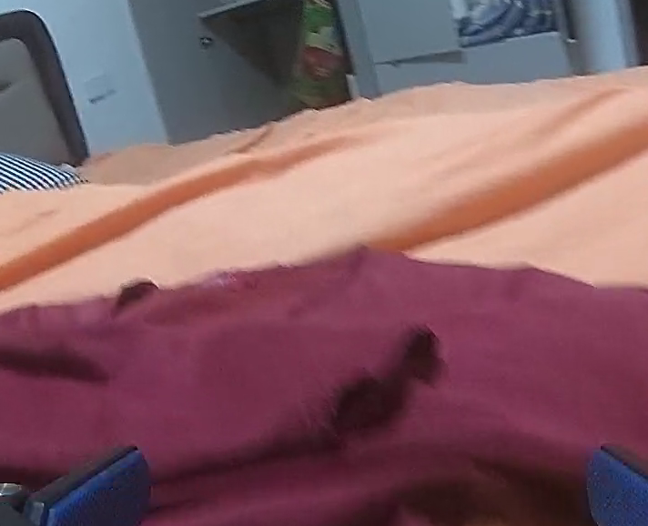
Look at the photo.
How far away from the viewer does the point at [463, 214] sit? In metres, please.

0.439 metres

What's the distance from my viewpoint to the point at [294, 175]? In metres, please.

0.655 metres

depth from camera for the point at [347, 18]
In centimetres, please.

254.2 centimetres

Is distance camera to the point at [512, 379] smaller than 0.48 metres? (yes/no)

yes

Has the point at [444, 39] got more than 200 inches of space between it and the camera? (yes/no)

no

